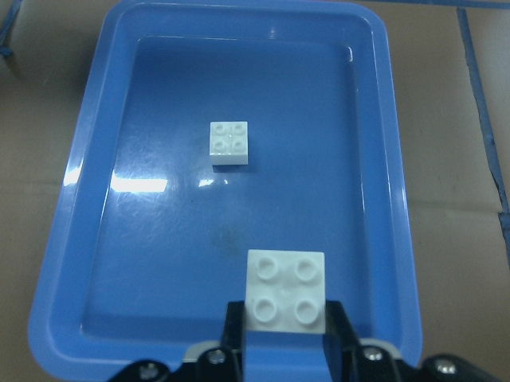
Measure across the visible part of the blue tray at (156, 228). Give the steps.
Physical size ≈ 26.1 cm
Edge pixels: (60, 194), (401, 174)
Apparent size = √((401 - 60)² + (194 - 174)²) = 342 px
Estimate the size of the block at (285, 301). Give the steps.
Physical size ≈ 3.1 cm
Edge pixels: (285, 251), (285, 331)
Apparent size = 331 - 251 = 80 px
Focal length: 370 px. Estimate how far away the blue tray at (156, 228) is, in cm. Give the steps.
Distance from the camera = focal length · physical size / apparent size = 370 · 26.1 / 342 = 28.2 cm
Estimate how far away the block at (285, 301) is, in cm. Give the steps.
Distance from the camera = focal length · physical size / apparent size = 370 · 3.1 / 80 = 14.3 cm
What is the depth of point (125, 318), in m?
0.276
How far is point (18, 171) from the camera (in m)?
0.320
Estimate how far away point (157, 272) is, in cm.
28.9
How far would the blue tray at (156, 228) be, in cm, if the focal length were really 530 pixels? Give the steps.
Distance from the camera = focal length · physical size / apparent size = 530 · 26.1 / 342 = 40.4 cm
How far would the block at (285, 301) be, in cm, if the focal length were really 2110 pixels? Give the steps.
Distance from the camera = focal length · physical size / apparent size = 2110 · 3.1 / 80 = 81.8 cm
